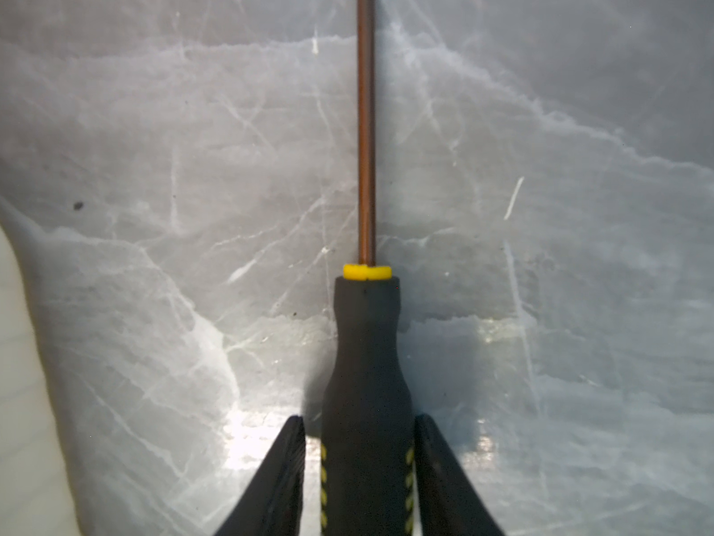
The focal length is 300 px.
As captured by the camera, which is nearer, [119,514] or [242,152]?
[242,152]

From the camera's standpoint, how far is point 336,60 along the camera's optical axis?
8.6cm

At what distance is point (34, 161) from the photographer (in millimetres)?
104

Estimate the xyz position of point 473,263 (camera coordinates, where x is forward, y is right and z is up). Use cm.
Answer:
(8.8, 3.5, 0.1)

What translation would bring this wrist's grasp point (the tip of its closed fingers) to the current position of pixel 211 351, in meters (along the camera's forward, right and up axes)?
(0.008, -0.051, 0.022)

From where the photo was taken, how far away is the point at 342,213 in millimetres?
92

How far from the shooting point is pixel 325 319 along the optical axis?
0.097 metres

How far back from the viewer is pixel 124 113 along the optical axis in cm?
9.7

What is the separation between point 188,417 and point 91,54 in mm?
116

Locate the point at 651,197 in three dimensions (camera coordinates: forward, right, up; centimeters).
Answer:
(7.9, 8.1, 1.8)

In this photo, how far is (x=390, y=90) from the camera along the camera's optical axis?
85 mm

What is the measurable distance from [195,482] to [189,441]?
15mm

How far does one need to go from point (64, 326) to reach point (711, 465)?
0.694 feet

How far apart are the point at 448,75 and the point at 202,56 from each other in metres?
0.074

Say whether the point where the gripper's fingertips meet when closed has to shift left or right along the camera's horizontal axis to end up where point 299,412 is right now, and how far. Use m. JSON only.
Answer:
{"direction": "left", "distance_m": 0.021}

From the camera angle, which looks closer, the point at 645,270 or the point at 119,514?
the point at 645,270

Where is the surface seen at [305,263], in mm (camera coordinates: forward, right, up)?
(95, -16, 1)

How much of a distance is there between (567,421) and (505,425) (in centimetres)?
1.8

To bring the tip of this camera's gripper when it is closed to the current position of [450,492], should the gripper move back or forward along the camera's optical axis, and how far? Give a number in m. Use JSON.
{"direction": "back", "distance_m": 0.032}

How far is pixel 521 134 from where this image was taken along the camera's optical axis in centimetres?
8.2

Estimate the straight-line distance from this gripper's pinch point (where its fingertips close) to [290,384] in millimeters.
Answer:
28

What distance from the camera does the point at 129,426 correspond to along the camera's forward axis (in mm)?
112

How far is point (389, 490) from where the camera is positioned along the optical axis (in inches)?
3.03

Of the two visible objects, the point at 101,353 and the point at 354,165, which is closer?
the point at 354,165

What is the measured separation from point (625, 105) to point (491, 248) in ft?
0.162
